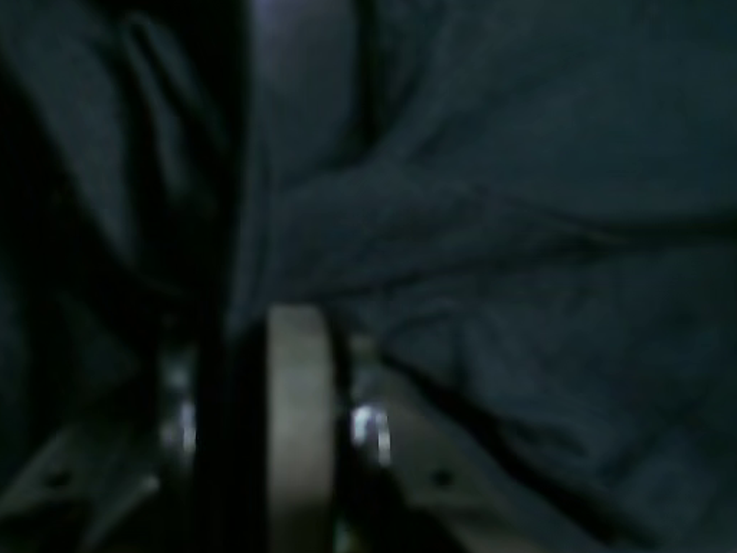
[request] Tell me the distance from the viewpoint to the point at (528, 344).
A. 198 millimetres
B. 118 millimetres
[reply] A.
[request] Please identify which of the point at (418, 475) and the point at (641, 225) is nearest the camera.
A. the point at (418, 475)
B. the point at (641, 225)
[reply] A.
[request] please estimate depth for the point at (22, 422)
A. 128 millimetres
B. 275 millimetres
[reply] A.
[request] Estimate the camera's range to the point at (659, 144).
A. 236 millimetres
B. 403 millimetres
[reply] A.
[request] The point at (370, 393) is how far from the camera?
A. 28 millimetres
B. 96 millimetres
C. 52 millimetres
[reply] B.
